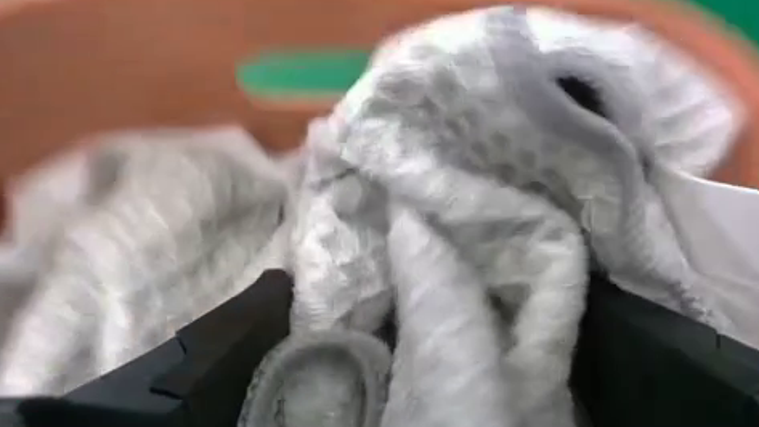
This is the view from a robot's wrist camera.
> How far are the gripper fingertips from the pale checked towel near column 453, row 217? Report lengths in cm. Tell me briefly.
My estimate: 3.0 centimeters.
